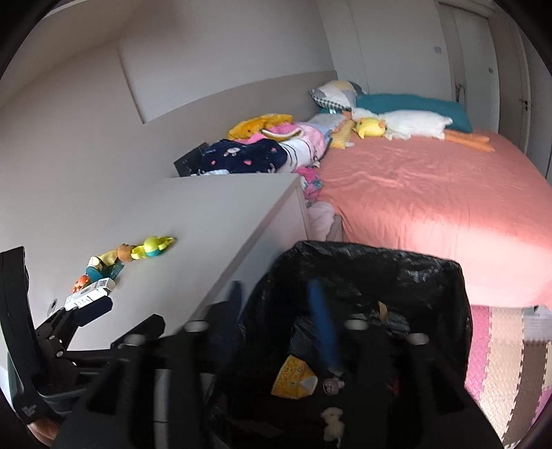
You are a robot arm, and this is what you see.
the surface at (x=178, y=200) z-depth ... 476 millimeters
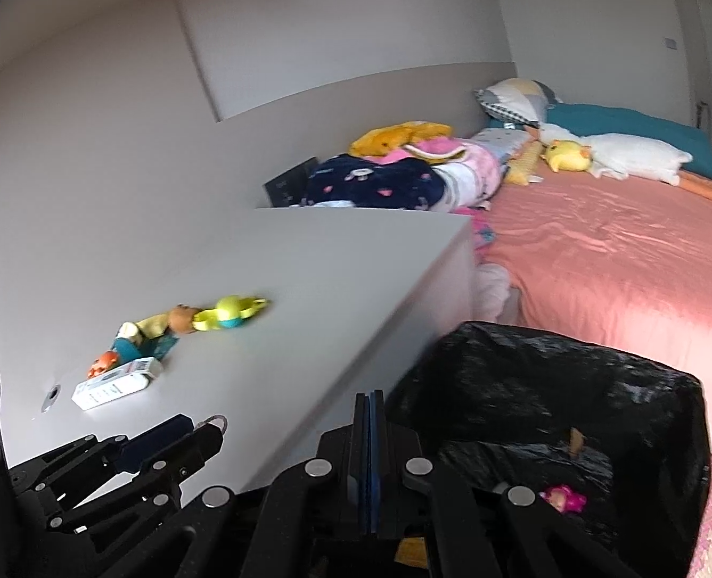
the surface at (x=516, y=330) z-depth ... 330 millimeters
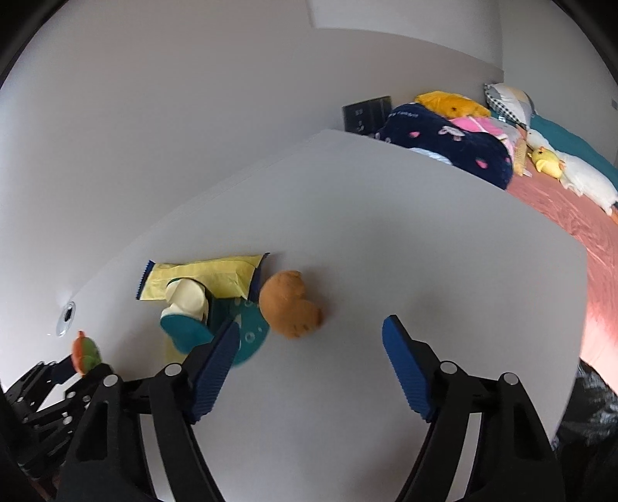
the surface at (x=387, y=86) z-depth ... 443 millimeters
